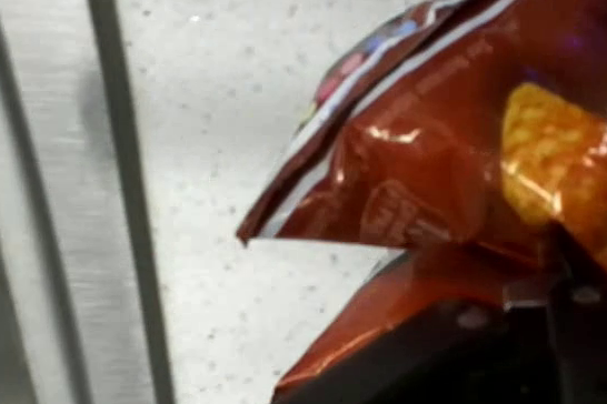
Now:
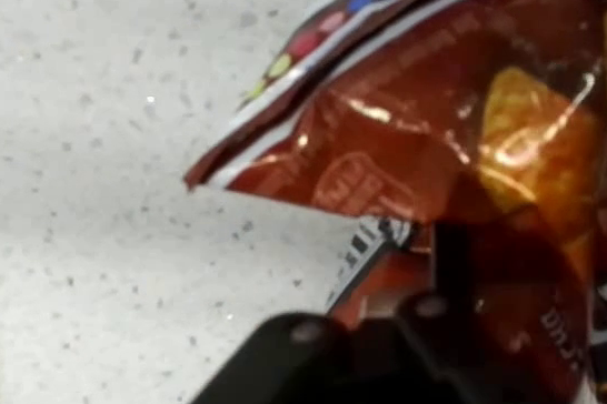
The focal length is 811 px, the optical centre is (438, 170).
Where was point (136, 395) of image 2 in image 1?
[286, 308]
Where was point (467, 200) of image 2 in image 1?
moved
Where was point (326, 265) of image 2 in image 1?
hidden
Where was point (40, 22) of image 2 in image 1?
out of view
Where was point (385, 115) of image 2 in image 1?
moved
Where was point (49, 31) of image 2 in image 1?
out of view
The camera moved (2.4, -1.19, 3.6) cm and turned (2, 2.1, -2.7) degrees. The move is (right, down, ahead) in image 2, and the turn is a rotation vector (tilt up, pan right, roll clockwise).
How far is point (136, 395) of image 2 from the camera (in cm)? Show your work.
Same point in image 1: (286, 308)
Lens distortion: small
With the camera's turn undone = (286, 308) rotated by (-2, -2.1, 2.7) degrees = (247, 330)
Shift in x = 247 − 136 = 111 px
Pixels from centre = 247 − 438 = -191 px
Depth = (focal length × move right − pixels from centre × move ahead) / shift = (811 × 2.4 − (-191) × 3.6) / 111 = (1946.4 − (-687.6)) / 111 = 2634 / 111 = 23.7 cm
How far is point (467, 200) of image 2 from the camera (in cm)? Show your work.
Same point in image 1: it moved, so can't triangulate
Estimated depth ≈ 13.3 cm
